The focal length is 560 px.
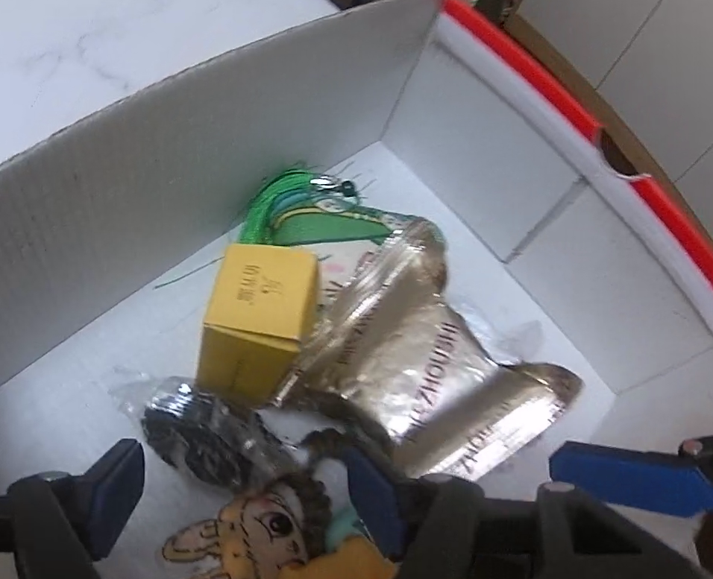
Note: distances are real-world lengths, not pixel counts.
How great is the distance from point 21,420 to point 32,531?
0.489 feet

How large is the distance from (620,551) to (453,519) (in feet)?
0.098

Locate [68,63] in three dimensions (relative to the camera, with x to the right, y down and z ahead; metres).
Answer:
(-0.167, -0.141, 0.284)

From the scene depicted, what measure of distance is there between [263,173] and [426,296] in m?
0.092

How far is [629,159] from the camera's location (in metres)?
1.685

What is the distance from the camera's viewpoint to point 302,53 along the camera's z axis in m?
0.194

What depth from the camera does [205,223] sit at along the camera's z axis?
235 millimetres

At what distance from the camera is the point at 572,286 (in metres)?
0.275

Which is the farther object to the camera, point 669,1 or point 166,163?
point 669,1

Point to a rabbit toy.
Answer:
[254,543]

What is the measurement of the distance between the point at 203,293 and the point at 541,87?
177 millimetres

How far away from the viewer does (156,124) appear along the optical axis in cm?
16.3

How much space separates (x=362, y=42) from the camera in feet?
0.716

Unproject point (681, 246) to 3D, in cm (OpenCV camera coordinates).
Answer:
(14.5, -2.1, 21.5)

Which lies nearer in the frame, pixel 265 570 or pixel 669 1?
pixel 265 570

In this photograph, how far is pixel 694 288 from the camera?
0.716 feet

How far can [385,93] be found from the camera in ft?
0.895
